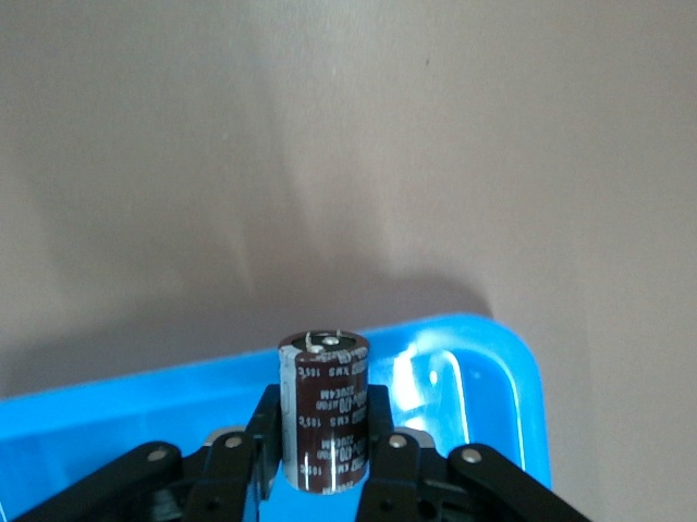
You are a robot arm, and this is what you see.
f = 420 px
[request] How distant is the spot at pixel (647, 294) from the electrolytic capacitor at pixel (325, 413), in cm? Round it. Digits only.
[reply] 17
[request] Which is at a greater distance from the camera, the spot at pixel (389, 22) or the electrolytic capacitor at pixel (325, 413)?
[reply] spot at pixel (389, 22)
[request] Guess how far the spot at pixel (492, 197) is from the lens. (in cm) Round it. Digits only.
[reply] 19
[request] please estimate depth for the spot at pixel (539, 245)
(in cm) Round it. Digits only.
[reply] 19
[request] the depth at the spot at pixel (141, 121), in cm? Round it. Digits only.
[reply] 17
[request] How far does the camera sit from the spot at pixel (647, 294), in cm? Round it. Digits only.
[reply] 20
